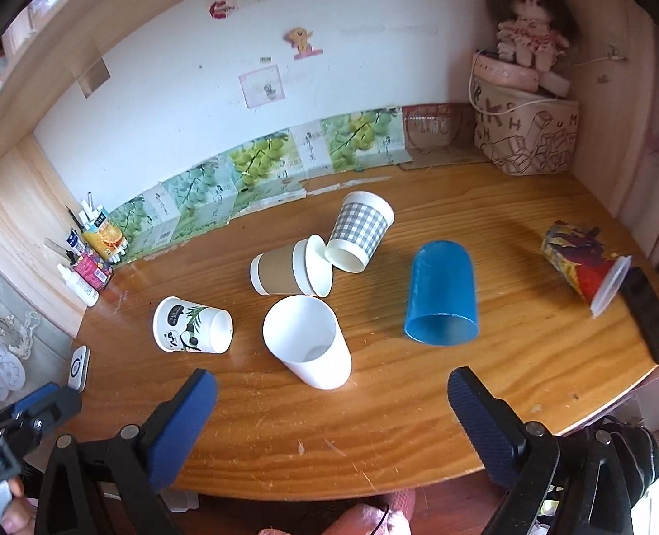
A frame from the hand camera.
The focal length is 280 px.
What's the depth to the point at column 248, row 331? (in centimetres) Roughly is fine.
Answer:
Its depth is about 33 cm.
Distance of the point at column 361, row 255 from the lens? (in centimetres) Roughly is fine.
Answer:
Roughly 32 cm.
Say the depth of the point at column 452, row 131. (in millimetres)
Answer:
499 mm.
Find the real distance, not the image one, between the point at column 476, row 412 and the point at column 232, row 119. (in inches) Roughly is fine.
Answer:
Approximately 22 in.
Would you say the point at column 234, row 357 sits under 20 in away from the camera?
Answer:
yes
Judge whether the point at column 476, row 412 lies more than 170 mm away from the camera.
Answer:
no
